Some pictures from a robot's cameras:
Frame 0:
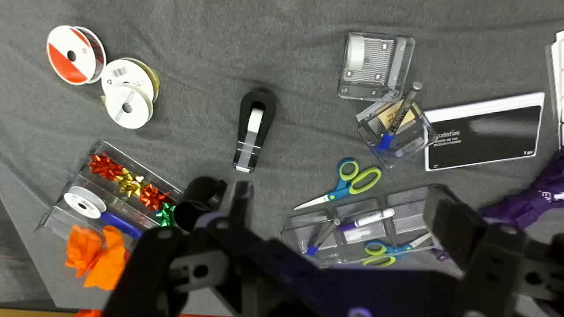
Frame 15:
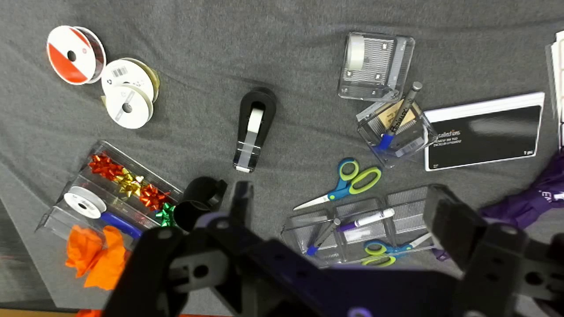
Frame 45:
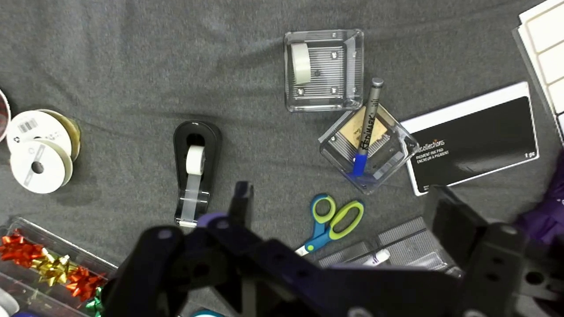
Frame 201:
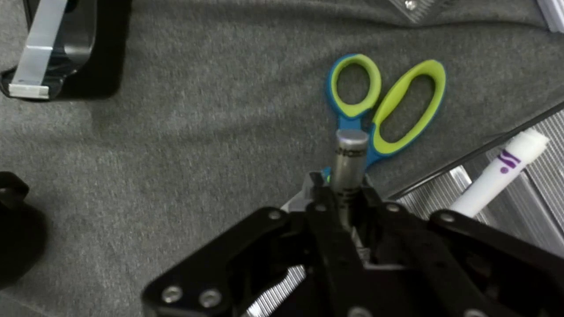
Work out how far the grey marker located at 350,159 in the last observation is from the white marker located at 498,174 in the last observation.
10.0 cm
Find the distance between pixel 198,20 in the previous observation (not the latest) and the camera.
47.5 cm
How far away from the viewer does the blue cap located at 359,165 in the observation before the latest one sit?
49.4 cm
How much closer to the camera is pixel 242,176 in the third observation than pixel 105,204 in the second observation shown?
20.7 cm
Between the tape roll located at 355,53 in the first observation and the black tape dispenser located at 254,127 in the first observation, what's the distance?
21.4 cm
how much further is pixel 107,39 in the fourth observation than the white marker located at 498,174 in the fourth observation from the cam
5.2 cm
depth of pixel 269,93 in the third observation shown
50.0 cm
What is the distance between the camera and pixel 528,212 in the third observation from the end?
62.8 cm
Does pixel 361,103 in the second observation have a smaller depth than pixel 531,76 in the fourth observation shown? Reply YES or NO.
NO
